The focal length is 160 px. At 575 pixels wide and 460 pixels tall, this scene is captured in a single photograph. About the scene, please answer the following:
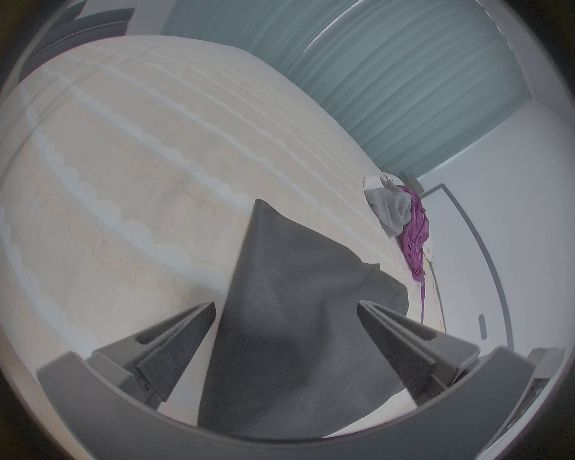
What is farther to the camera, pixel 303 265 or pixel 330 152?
pixel 330 152

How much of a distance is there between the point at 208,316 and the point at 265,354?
0.145 feet

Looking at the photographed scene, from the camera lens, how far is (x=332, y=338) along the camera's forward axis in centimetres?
11.9

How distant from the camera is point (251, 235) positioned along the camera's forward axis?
121 millimetres

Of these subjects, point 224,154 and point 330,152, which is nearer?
point 224,154

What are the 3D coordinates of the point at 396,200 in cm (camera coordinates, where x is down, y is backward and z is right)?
(-8.8, -39.3, 31.8)

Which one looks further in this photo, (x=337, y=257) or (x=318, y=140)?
(x=318, y=140)

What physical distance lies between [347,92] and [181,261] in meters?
1.64

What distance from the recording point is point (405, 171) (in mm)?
1429

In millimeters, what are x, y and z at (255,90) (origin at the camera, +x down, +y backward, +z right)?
(-355, -308, -82)

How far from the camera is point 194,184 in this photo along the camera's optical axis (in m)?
0.12

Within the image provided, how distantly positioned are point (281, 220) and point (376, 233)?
11.78 inches

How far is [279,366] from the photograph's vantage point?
84 millimetres

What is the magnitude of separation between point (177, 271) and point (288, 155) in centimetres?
22.8

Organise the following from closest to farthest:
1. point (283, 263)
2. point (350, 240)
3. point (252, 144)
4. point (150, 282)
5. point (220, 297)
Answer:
point (150, 282) < point (220, 297) < point (283, 263) < point (252, 144) < point (350, 240)

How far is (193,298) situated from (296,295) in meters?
0.07

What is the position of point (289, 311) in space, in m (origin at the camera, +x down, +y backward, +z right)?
(0.061, -0.108, 0.002)

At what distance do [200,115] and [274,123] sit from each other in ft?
0.51

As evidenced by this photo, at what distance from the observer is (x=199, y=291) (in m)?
0.09

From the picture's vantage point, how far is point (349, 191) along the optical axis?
0.35 m

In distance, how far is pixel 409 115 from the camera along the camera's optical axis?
97.8 centimetres

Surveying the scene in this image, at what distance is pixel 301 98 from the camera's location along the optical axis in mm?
631

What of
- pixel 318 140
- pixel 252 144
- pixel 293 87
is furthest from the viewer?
pixel 293 87
